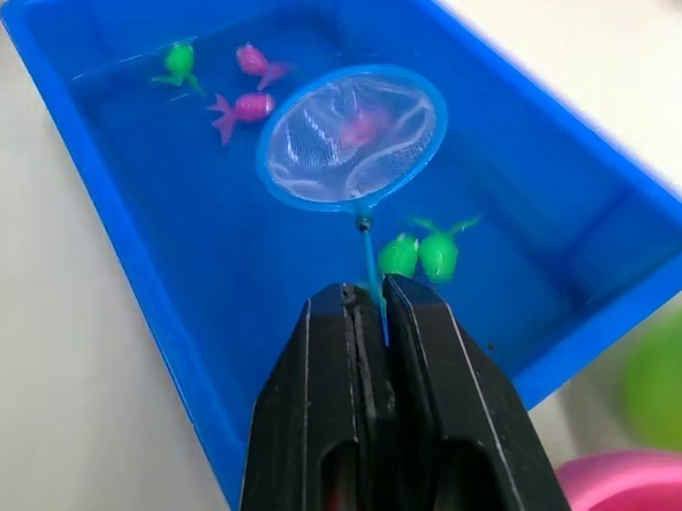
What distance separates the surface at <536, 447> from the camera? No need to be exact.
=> 6 cm
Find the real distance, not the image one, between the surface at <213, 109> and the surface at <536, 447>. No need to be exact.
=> 27 cm
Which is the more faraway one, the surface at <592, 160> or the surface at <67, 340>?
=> the surface at <67, 340>
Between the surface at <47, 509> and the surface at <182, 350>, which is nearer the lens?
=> the surface at <182, 350>
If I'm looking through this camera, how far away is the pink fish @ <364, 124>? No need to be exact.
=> 18 cm
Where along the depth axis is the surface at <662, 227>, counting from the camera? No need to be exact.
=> 17 cm
